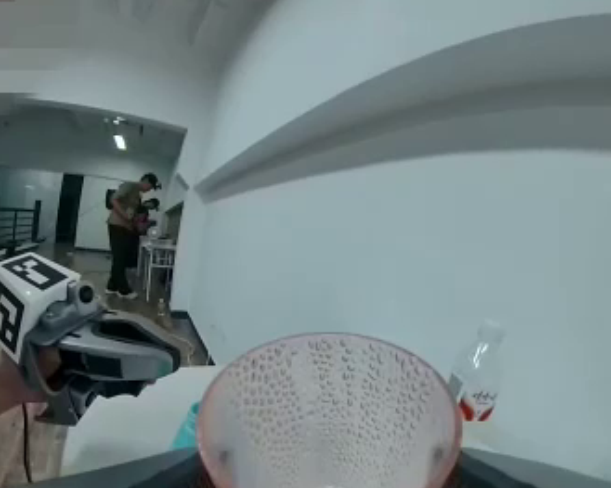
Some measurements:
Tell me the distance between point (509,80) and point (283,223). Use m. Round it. approximately 1.02 meters
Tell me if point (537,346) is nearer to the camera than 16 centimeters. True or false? false
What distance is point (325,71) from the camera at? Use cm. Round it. approximately 90 centimeters
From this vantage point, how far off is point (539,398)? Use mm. approximately 334 millimeters
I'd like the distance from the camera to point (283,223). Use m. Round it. approximately 1.32 meters
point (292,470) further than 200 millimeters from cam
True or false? false
